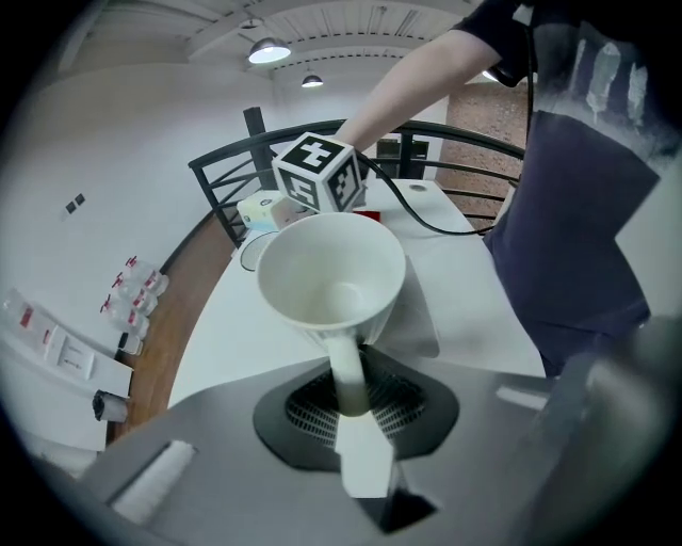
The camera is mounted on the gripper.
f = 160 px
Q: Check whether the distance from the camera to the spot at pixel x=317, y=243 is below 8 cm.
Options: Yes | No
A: No
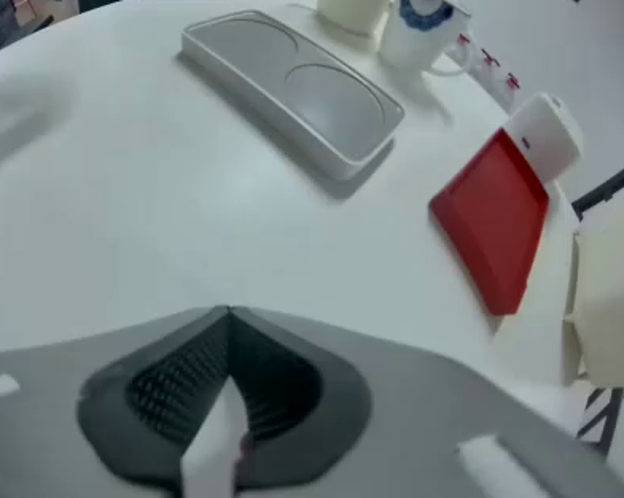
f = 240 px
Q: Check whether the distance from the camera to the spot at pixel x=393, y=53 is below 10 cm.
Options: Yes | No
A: No
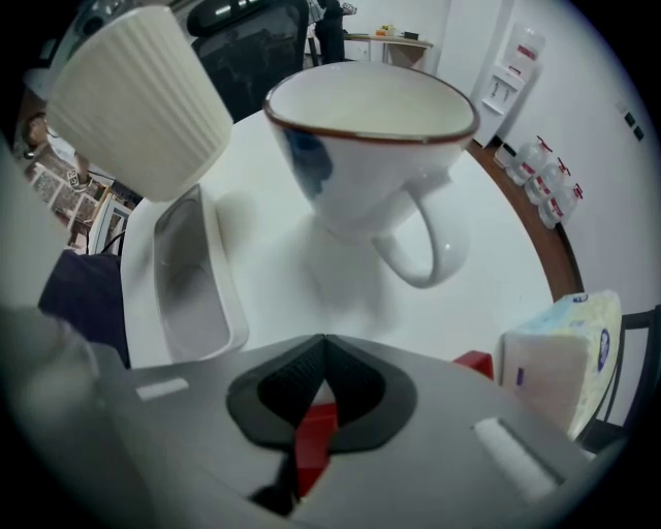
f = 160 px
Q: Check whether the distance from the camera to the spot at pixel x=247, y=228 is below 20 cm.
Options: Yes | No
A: Yes
